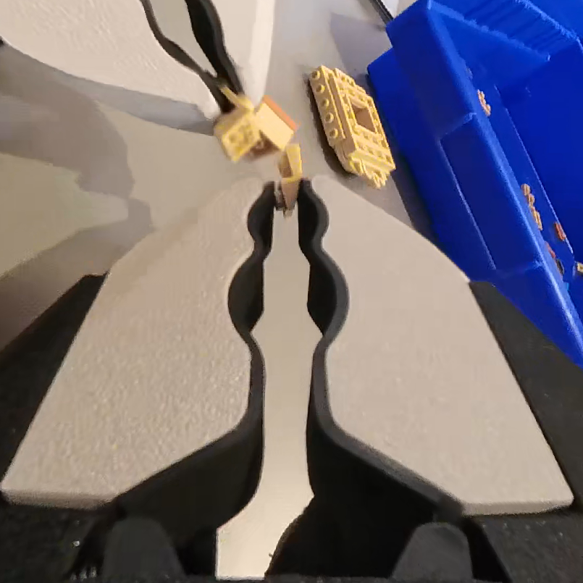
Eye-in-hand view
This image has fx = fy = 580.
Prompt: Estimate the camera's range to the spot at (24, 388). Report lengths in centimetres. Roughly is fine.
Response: 8

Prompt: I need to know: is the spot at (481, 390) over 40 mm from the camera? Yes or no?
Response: yes

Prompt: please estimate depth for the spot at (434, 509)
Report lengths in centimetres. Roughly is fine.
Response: 7

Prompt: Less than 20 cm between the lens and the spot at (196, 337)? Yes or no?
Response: yes

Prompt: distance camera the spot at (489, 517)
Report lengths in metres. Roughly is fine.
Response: 0.07

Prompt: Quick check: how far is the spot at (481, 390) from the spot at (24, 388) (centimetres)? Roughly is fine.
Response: 6

